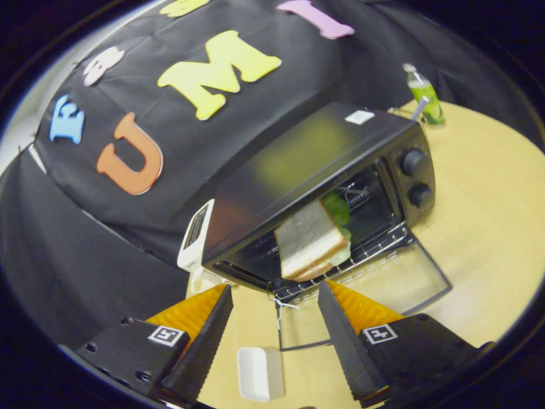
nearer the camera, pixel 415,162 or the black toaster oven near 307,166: Pixel 415,162.
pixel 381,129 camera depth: 7 in.
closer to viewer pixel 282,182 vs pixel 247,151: Pixel 282,182.
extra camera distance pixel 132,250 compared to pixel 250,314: 15 in.
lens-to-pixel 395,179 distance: 7 in.
